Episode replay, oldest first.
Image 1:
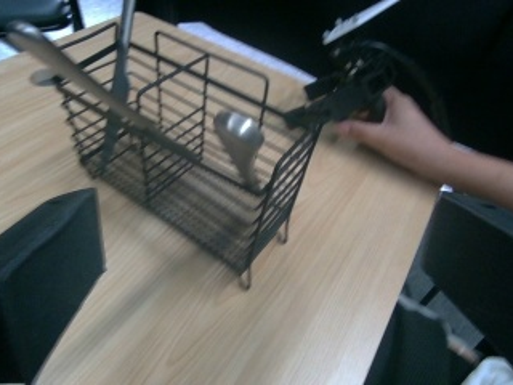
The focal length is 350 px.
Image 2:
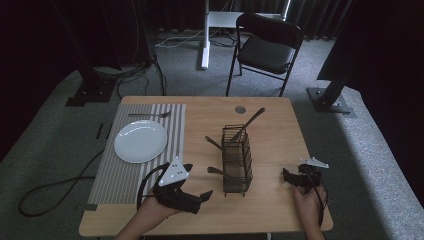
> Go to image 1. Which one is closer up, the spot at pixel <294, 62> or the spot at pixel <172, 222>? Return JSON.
{"estimate": "spot at pixel <172, 222>"}
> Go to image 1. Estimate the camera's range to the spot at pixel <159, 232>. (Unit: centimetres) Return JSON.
{"estimate_cm": 32.7}
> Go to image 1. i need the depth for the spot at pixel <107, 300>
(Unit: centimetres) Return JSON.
{"estimate_cm": 27.5}
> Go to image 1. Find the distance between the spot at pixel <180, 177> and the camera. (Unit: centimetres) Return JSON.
{"estimate_cm": 37.4}
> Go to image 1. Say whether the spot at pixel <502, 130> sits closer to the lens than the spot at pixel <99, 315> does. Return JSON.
{"estimate": false}
